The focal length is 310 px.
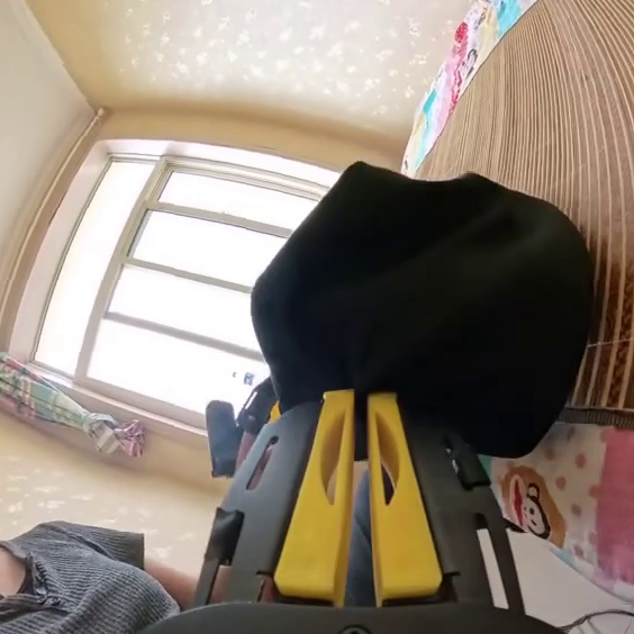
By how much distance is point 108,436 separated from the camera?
4.428 feet

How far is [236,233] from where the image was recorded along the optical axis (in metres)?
1.958

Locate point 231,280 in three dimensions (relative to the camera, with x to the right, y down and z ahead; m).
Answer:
(-0.512, -0.229, 1.878)

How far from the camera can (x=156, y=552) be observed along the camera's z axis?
0.834 metres

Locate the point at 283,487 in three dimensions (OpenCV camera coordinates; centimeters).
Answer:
(-0.9, 4.3, 7.2)

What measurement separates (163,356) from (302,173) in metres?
1.392

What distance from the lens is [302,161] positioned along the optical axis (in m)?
1.852

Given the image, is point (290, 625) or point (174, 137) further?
point (174, 137)

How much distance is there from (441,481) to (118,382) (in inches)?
82.53

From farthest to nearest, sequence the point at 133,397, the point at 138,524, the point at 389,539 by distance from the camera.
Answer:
the point at 133,397, the point at 138,524, the point at 389,539

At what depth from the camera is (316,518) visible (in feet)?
0.207

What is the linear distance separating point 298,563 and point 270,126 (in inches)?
90.00

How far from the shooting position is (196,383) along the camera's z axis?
1720 mm

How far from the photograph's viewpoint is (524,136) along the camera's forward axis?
0.330m

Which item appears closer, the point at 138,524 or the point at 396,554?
the point at 396,554

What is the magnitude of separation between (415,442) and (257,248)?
194.3cm

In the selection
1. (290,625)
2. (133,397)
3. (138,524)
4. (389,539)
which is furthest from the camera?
(133,397)

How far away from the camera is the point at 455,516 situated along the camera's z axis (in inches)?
2.28

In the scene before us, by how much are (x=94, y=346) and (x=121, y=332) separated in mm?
212

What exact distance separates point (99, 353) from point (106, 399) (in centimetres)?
33.4

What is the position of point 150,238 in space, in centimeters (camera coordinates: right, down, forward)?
(-109.5, -55.7, 195.3)

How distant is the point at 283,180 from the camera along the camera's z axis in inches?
79.33
